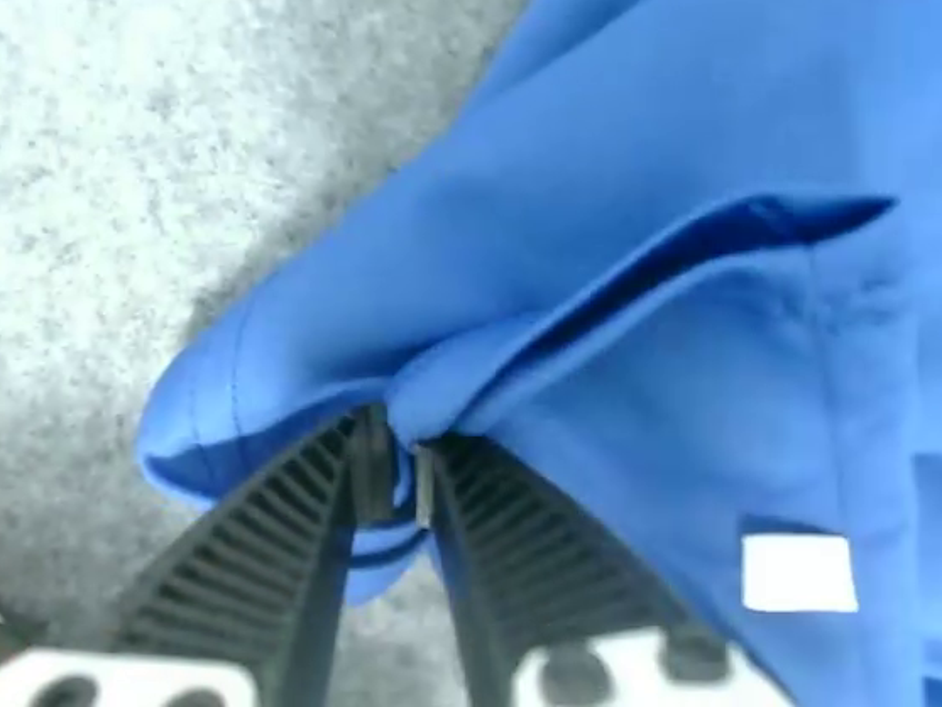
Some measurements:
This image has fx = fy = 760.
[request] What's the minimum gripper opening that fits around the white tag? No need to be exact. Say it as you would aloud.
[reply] two centimetres
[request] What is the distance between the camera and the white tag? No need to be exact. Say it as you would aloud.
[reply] fourteen centimetres
